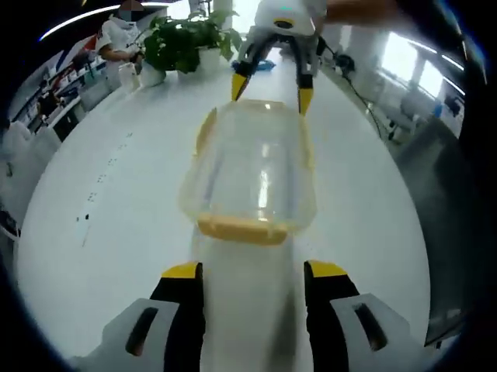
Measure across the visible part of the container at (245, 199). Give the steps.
True size: about 17.9 cm
Opposite edges: (188, 172), (312, 172)
Size in the image = 312 - 188 = 124 px
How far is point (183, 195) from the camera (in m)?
0.199
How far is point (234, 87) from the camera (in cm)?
21.4
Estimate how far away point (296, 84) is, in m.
0.462
